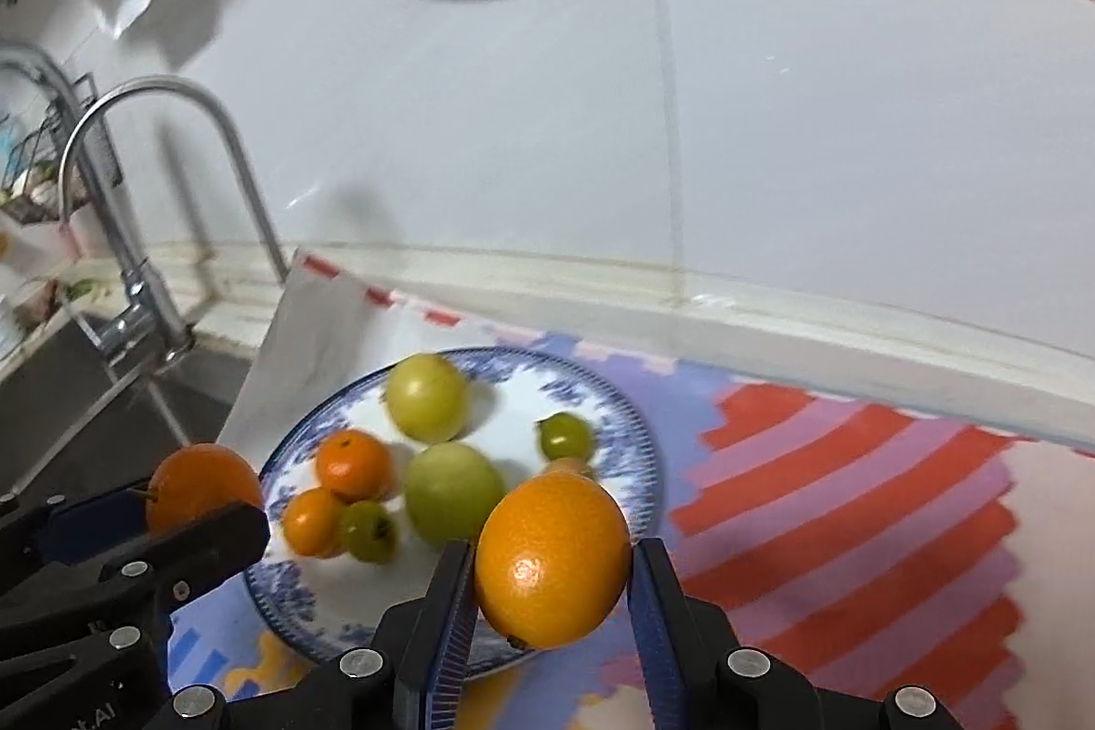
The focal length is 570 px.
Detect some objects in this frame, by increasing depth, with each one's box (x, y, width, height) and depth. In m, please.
blue and white plate: [244, 347, 418, 329], 0.238 m
chrome faucet: [58, 75, 231, 209], 0.243 m
green fruit: [403, 442, 103, 106], 0.247 m
green fruit: [339, 501, 59, 63], 0.251 m
green fruit: [536, 412, 58, 50], 0.284 m
green fruit: [384, 354, 84, 90], 0.299 m

